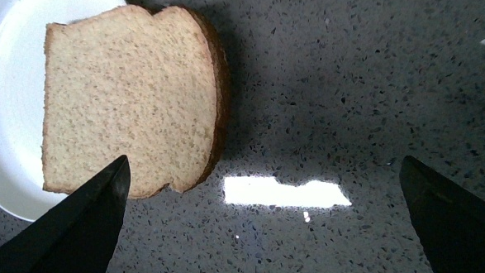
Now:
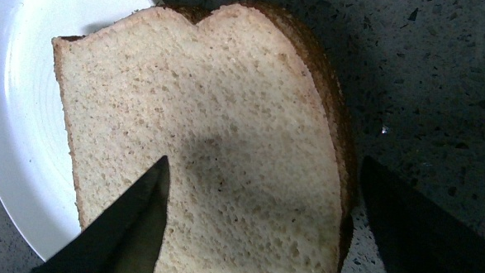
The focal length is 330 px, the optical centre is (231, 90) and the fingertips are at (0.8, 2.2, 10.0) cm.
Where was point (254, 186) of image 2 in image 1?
[173, 109]
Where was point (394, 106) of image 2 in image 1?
[261, 81]
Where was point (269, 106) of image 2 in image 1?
[187, 62]
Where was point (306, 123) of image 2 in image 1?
[203, 69]
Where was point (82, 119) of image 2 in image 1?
[60, 81]
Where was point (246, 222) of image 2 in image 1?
[167, 131]
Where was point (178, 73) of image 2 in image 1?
[138, 44]
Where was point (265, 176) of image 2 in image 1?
[180, 102]
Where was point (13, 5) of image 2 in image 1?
[11, 0]
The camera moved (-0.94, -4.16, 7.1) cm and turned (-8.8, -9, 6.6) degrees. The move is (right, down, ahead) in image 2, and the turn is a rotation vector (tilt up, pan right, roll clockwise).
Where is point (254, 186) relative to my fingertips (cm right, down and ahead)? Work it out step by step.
In image 1: (173, 109)
Lens distortion: small
Corrected for the turn = (173, 109) rotated by (8.8, 9, -6.6) degrees = (225, 62)
Shift in y = 62 − 186 = -124 px
Pixels from centre = 62 − 90 = -28 px
Depth = (focal length × move down − pixels from centre × move ahead) ÷ shift = (330 × (-4.16) − (-28) × 7.1) ÷ (-124) = (-1372.8 − (-198.8)) ÷ (-124) = -1174 ÷ (-124) = 9.5 cm
Right of the camera = (x − centre x) × depth ÷ focal length = (254 − 231) × 9.5 ÷ 330 = 0.7 cm
Down from the camera = (y − centre y) × depth ÷ focal length = (186 − 90) × 9.5 ÷ 330 = 2.8 cm
From the fingertips = (right, down, depth) − fingertips = (0.7, 2.8, 9.5) − (0.8, 2.2, 10.0) = (-0.1, 0.6, -0.5) cm
Is that point where the fingertips would close? yes
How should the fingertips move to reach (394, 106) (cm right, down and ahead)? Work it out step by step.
In image 1: (261, 81)
Lens distortion: small
Corrected for the turn = (261, 81) rotated by (8.8, 9, -6.6) degrees = (311, 22)
Shift in y = 22 − 106 = -84 px
Pixels from centre = 22 − 90 = -68 px
Depth = (focal length × move down − pixels from centre × move ahead) ÷ shift = (330 × (-4.16) − (-68) × 7.1) ÷ (-84) = (-1372.8 − (-482.8)) ÷ (-84) = -890 ÷ (-84) = 10.6 cm
Right of the camera = (x − centre x) × depth ÷ focal length = (394 − 231) × 10.6 ÷ 330 = 5.2 cm
Down from the camera = (y − centre y) × depth ÷ focal length = (106 − 90) × 10.6 ÷ 330 = 0.5 cm
From the fingertips = (right, down, depth) − fingertips = (5.2, 0.5, 10.6) − (0.8, 2.2, 10.0) = (4.4, -1.7, 0.6) cm
Is that point where the fingertips would close? maybe
